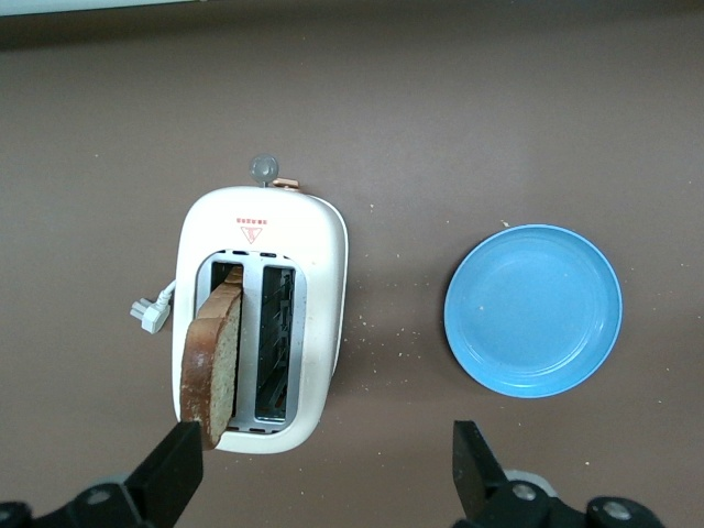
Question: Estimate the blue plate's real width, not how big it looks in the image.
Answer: Around 7.8 in across.

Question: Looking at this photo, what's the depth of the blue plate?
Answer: About 19.3 in.

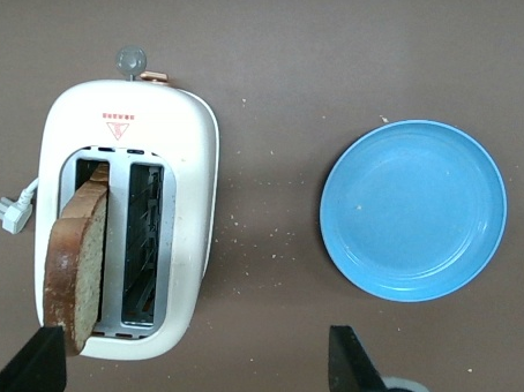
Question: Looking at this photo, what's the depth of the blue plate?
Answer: About 19.3 in.

